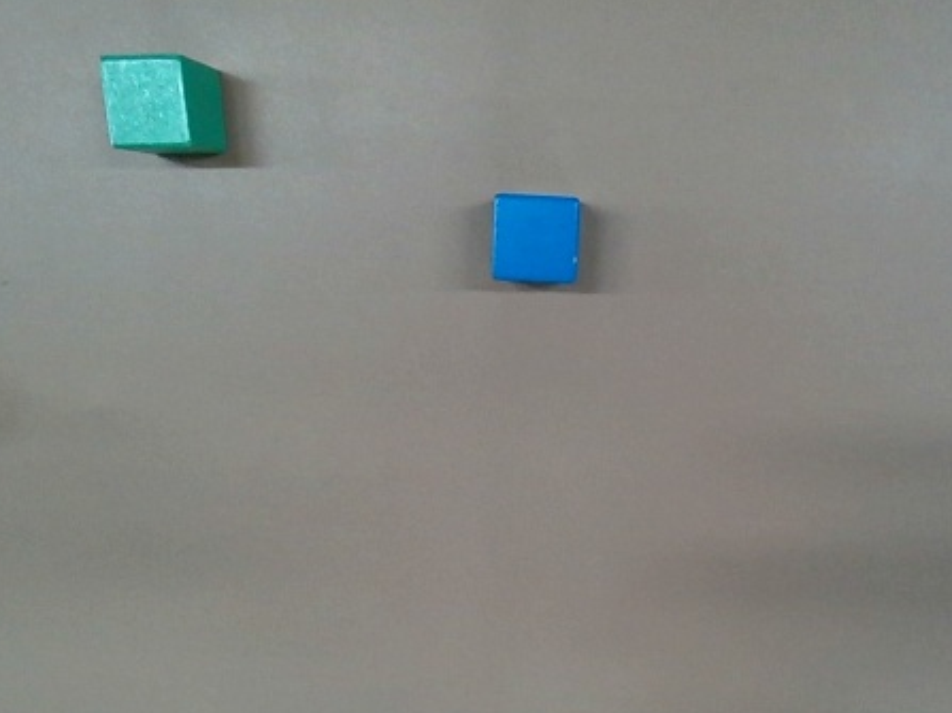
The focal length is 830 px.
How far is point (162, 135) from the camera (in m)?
0.477
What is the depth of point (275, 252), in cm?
53.5
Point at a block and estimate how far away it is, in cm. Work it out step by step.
Location: (165, 98)
Edge pixels: (163, 56), (163, 154)
Apparent span = 154 - 56 = 98 px
True span ≈ 5.3 cm
Depth = focal length · true span / apparent span = 830 · 5.3 / 98 = 44.9 cm
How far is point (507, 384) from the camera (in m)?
0.553
